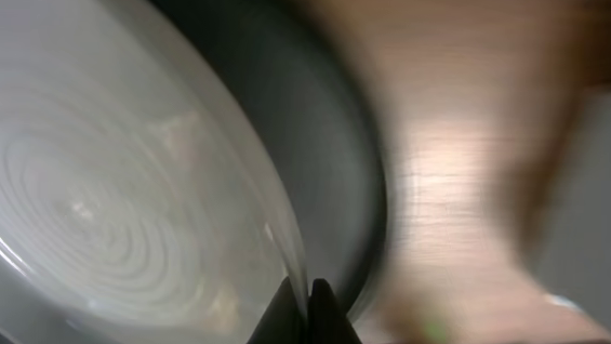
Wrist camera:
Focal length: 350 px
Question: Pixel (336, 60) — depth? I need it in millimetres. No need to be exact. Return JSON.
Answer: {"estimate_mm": 197}

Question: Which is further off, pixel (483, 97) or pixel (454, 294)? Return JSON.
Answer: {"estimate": "pixel (454, 294)"}

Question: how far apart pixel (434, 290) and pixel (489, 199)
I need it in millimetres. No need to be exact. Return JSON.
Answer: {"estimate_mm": 95}

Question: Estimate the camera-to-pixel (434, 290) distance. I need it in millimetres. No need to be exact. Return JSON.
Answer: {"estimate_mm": 305}

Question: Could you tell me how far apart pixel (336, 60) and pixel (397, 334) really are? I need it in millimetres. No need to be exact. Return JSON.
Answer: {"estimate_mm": 258}

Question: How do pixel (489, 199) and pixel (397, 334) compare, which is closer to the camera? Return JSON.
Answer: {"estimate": "pixel (489, 199)"}

